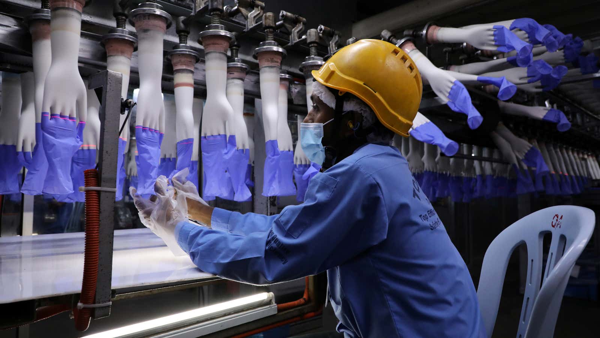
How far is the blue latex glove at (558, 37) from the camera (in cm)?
212.9
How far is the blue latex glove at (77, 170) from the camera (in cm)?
147.2
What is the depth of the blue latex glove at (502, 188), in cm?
372.7
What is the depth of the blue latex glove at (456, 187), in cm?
335.7
